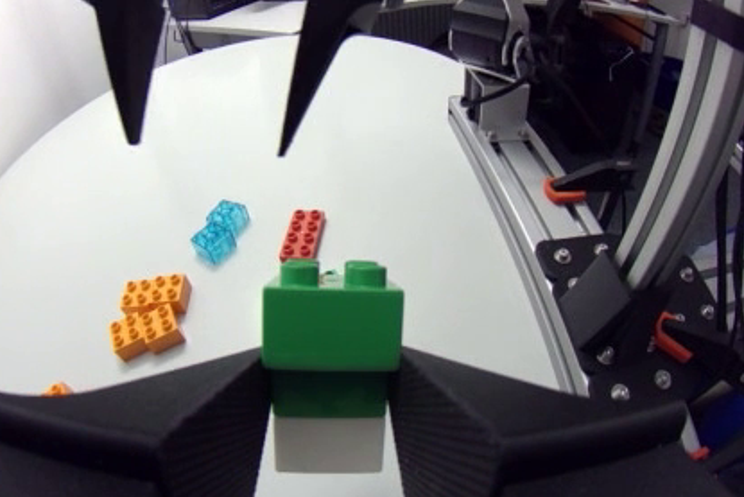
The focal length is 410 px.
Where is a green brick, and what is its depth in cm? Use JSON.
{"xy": [332, 320], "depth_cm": 9.3}
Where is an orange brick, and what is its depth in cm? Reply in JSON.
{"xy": [128, 347], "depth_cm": 31.0}
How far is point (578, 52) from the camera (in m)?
1.27
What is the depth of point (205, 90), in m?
0.71
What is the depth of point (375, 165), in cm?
46.2
